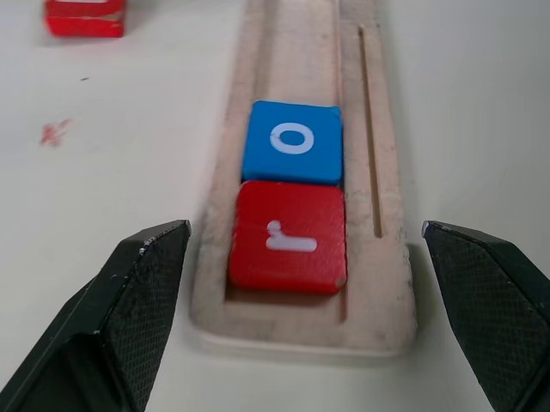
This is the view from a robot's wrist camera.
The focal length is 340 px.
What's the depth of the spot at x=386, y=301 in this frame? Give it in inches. 3.6 in.
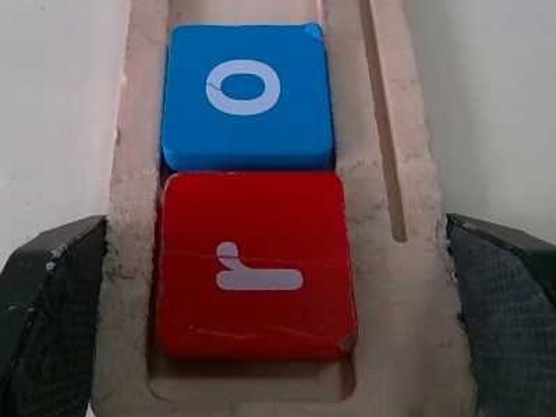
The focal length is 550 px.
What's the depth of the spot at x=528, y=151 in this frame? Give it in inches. 4.7 in.
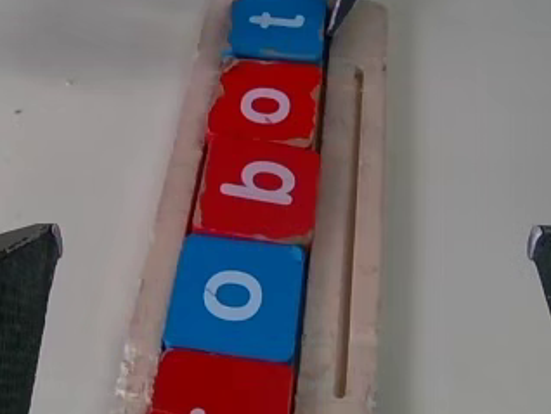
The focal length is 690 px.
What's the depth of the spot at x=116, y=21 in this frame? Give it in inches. 8.8 in.
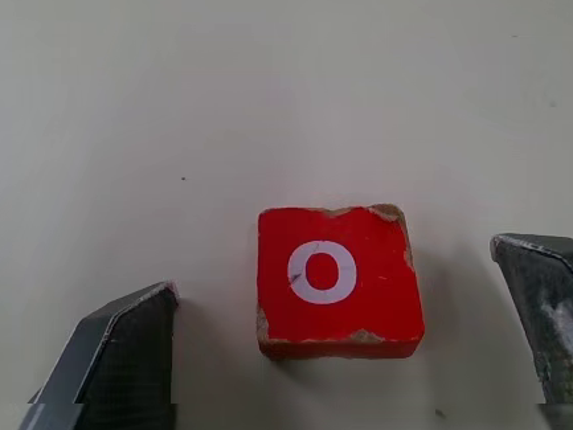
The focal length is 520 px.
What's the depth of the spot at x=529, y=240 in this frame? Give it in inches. 3.7 in.
